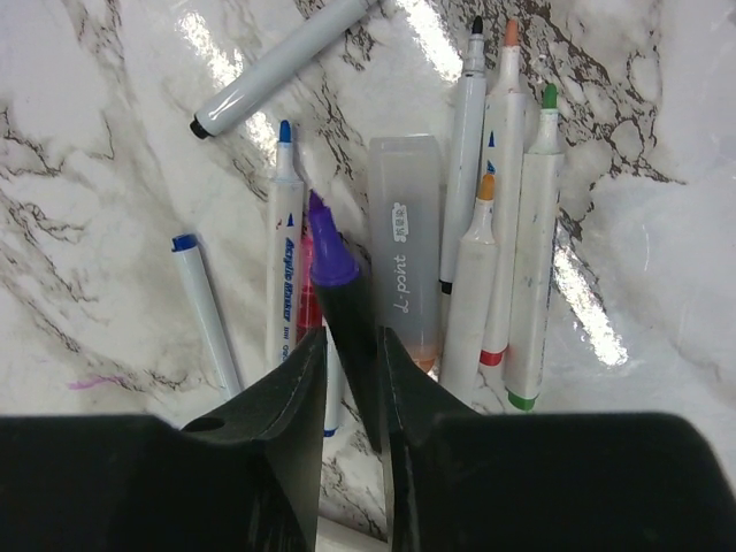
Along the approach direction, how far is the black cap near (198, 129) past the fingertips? 6.0 cm
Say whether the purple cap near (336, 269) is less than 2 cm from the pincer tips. no
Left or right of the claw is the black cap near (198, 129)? left
